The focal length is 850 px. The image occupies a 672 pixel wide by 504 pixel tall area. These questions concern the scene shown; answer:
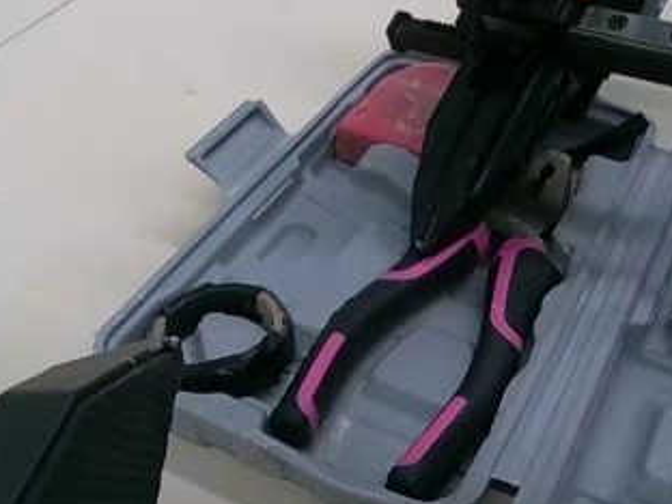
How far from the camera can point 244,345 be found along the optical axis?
0.257 meters

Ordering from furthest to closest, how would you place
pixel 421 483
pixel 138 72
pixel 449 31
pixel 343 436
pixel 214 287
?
pixel 138 72
pixel 449 31
pixel 214 287
pixel 343 436
pixel 421 483

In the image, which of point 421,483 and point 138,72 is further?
point 138,72

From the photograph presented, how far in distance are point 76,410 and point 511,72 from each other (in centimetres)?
21.4

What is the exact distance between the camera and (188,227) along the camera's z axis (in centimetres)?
31.9

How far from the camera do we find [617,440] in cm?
22.6

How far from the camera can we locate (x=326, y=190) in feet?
1.024

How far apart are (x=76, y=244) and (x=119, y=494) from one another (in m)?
0.246

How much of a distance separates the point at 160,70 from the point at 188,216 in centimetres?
10.9

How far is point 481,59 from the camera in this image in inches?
10.52

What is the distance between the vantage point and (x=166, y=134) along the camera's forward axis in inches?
14.36

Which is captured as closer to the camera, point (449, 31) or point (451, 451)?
point (451, 451)

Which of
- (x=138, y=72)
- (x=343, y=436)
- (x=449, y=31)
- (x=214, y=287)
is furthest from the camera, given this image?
(x=138, y=72)

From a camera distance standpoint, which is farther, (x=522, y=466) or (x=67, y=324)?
(x=67, y=324)

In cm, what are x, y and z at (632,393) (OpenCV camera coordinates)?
(8.6, 4.1, 23.7)

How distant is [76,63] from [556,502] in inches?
12.09

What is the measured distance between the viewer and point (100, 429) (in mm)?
76

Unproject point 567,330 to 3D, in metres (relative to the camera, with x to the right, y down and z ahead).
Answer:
(0.069, 0.024, 0.250)

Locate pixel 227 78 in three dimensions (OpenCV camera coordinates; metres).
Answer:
(-0.049, -0.078, 0.396)

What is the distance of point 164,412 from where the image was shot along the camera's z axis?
94 millimetres

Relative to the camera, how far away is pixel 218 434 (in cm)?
23.0

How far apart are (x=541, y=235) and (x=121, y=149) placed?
0.178m

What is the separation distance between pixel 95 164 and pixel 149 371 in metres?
0.277
